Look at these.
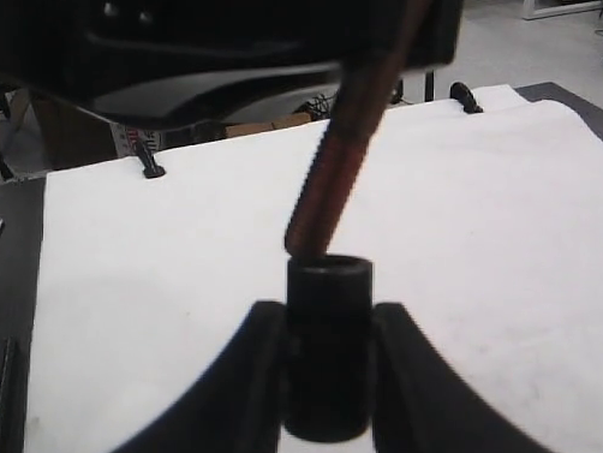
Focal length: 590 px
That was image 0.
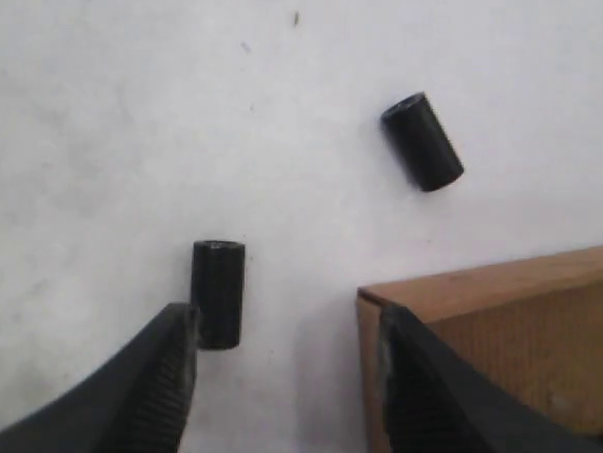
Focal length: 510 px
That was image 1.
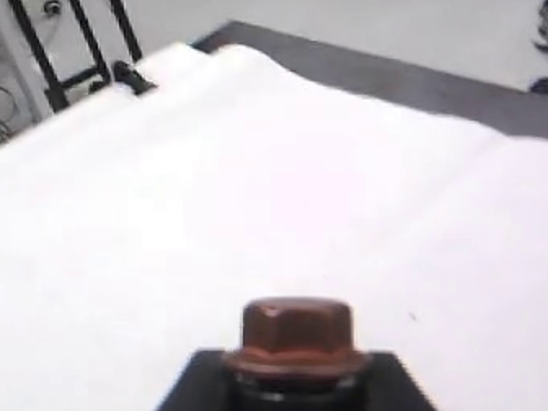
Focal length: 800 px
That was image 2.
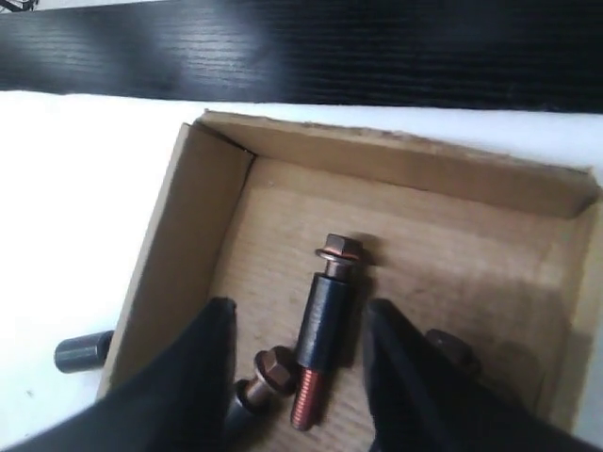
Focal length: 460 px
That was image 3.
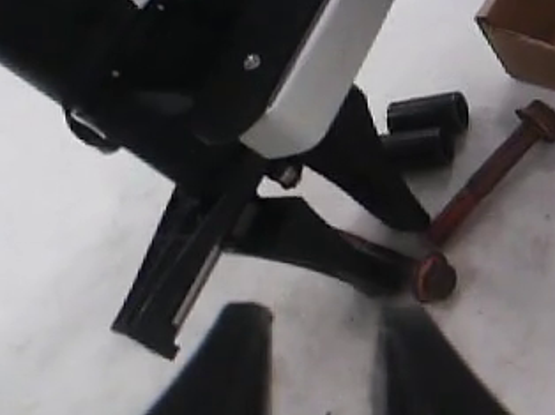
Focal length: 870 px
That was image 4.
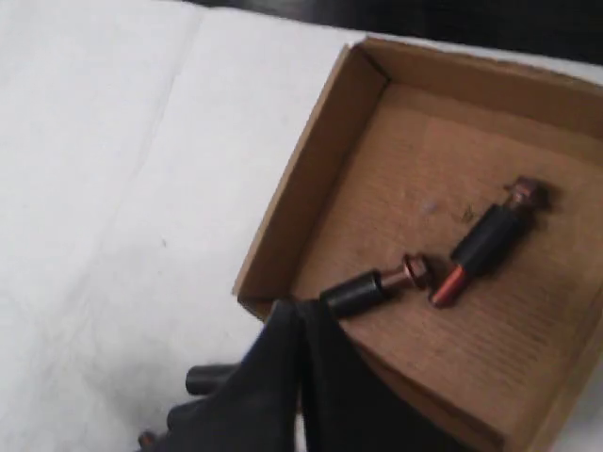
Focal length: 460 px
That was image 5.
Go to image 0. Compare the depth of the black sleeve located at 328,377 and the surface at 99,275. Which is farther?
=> the surface at 99,275
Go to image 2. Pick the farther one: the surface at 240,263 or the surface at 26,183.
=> the surface at 26,183
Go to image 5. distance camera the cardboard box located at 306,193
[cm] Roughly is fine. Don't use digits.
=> twenty-six centimetres
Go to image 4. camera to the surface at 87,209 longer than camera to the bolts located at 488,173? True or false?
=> true
